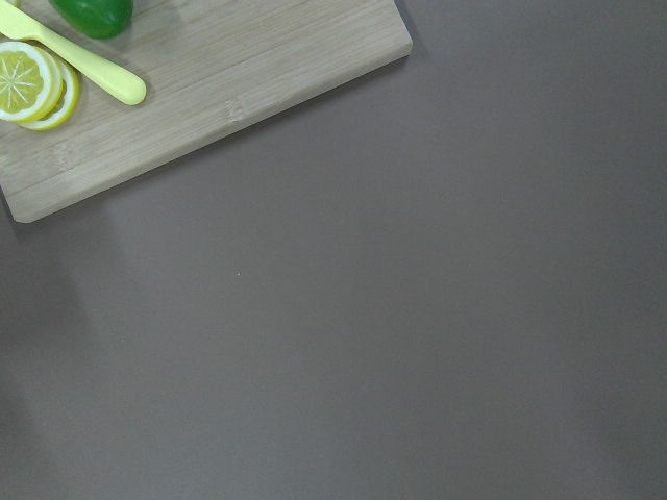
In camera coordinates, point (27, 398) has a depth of thirty-eight centimetres.
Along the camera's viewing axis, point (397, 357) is thirty-seven centimetres out.
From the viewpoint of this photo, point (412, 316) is thirty-seven centimetres away.
